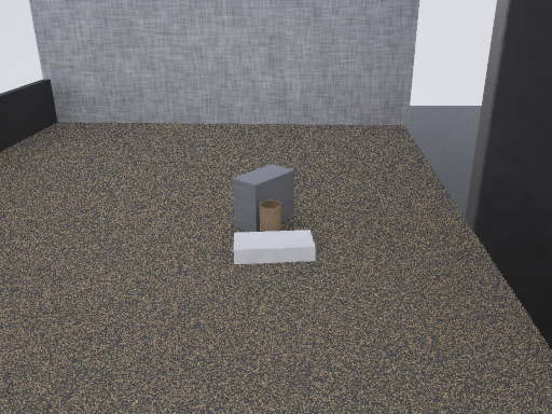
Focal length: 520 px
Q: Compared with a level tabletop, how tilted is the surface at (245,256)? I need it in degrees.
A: 90°.
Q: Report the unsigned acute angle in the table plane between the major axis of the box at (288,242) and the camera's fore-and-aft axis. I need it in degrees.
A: 86°.
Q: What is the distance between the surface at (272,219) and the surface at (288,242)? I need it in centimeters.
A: 4.8 centimeters.
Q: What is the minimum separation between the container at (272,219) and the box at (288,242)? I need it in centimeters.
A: 0.6 centimeters.
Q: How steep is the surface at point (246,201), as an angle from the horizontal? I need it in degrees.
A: 90°.
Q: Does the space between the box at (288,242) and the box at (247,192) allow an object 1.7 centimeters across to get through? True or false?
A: True.
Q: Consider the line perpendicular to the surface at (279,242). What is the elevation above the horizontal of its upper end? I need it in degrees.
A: 89°.
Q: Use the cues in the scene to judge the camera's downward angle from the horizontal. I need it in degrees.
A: 23°.
